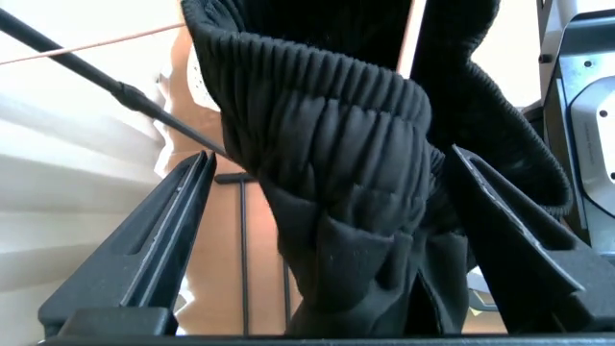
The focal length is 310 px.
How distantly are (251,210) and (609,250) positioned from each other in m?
1.119

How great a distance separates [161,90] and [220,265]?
82.8 cm

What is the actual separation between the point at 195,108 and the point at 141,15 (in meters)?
0.430

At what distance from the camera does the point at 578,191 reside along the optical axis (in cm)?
30.1

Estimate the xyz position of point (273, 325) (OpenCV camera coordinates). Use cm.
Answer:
(-11.7, 58.1, 120.1)

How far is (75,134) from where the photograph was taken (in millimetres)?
918

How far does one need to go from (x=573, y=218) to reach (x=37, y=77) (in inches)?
44.43

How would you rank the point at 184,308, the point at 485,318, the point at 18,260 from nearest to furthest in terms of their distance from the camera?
the point at 18,260
the point at 485,318
the point at 184,308

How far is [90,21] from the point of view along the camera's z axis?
1011 mm

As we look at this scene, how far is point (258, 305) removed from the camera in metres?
1.224

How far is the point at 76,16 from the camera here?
3.128 ft

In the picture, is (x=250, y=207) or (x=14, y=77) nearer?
(x=14, y=77)

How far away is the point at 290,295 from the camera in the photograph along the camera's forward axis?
1.196m

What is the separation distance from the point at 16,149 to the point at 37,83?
0.193 m

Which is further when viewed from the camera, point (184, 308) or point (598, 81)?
point (184, 308)

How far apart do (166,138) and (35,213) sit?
0.682 metres

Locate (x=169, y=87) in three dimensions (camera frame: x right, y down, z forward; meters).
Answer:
(-0.625, -0.403, 1.452)

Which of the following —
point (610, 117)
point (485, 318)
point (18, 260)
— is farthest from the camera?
point (485, 318)

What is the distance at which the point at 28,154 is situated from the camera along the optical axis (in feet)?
2.517

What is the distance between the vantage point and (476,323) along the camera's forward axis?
1.023 metres

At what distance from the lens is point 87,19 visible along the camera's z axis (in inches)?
39.30

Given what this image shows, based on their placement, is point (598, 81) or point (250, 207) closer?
point (598, 81)

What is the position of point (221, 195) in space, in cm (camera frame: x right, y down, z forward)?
(-34.8, 8.9, 132.3)
